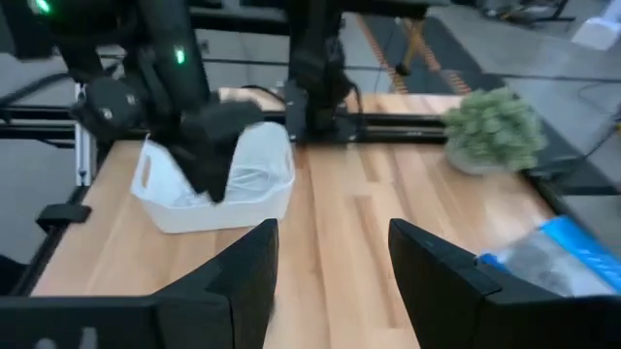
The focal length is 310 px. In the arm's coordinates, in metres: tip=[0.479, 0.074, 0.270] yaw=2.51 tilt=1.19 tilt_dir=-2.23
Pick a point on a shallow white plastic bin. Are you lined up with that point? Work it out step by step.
Shallow white plastic bin: pixel (181, 211)
Spot straight below the gripper: below the image
Error right in the image: about -0.153 m
Error up in the image: about 0.188 m
Image right, in the arm's axes = (cos(yaw), sin(yaw)) = (cos(2.51), sin(2.51)) = (-0.807, 0.590)
Image up, in the arm's axes = (-sin(yaw), cos(yaw)) = (-0.590, -0.807)
Move = error right * image right + error up * image up = -0.153 * (-0.807, 0.590) + 0.188 * (-0.590, -0.807) = (0.013, -0.242) m
Target = tip + move = (0.479, 0.074) + (0.013, -0.242) = (0.492, -0.168) m
Distance to move = sqrt(0.013^2 + (-0.242)^2) = 0.242 m
Lined up (within 0.02 m)? 0.242 >= 0.02, so no
